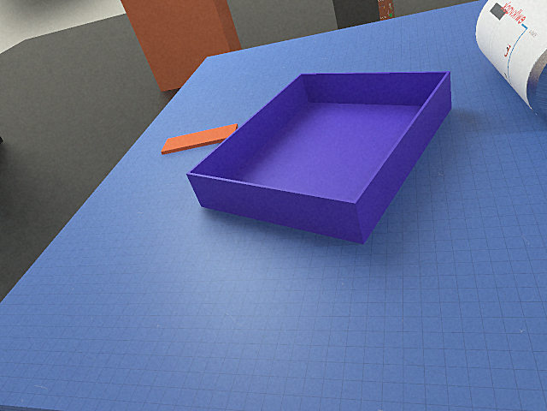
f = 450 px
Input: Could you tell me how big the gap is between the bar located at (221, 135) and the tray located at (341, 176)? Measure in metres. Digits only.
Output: 0.038
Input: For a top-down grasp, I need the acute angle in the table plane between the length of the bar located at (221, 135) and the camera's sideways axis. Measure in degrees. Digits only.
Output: 4
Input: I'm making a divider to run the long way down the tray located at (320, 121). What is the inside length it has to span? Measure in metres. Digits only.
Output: 0.158
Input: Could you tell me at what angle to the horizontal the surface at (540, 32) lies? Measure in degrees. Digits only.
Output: 37
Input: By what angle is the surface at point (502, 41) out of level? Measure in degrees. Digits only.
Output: 70
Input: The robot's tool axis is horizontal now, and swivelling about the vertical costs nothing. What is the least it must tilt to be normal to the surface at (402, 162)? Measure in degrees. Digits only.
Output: 0
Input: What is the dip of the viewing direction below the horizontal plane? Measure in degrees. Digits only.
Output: 35
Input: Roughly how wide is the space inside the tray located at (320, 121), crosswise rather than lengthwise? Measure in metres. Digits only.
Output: 0.131
